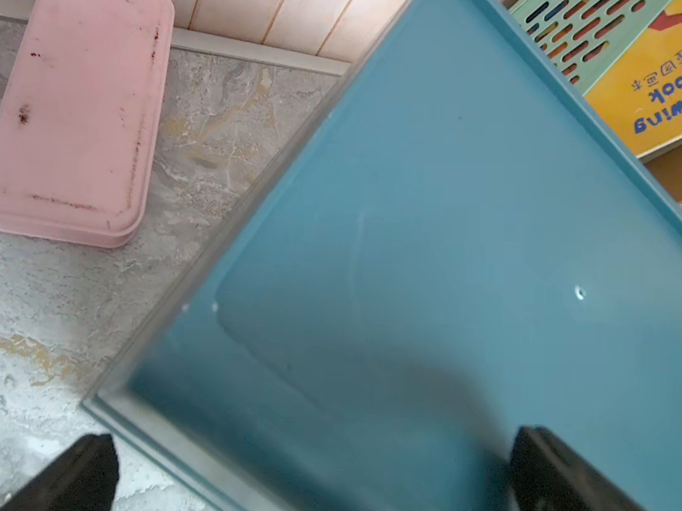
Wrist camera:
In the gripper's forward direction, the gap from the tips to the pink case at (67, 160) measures 18.0 centimetres.
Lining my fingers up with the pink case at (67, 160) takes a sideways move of 15.0 centimetres left.
